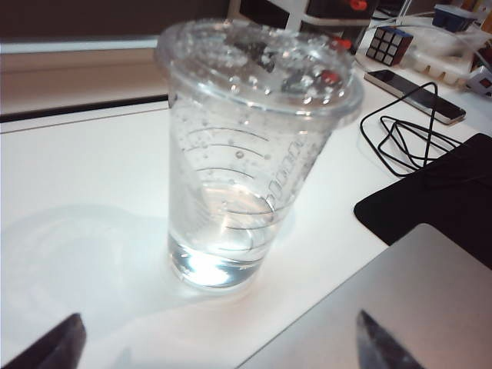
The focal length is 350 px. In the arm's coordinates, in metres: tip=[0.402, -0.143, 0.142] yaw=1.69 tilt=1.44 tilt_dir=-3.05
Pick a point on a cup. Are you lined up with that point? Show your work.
Cup: at (247, 154)
Where the gripper would land if lowered vertically: below the image
Gap right in the image ≈ 0.005 m
Gap up in the image ≈ 0.073 m
Image right, in the arm's axes = (cos(yaw), sin(yaw)) = (cos(1.69), sin(1.69)) = (-0.119, 0.993)
Image up, in the arm's axes = (-sin(yaw), cos(yaw)) = (-0.993, -0.119)
Move = gap right × image right + gap up × image up = 0.005 × (-0.119, 0.993) + 0.073 × (-0.993, -0.119) = (-0.073, -0.004) m
Target = tip + move = (0.402, -0.143) + (-0.073, -0.004) = (0.329, -0.147) m
Distance to move = √((-0.073)² + (-0.004)²) = 0.073 m
Lined up (within 0.02 m)? 0.073 ≥ 0.02, so no
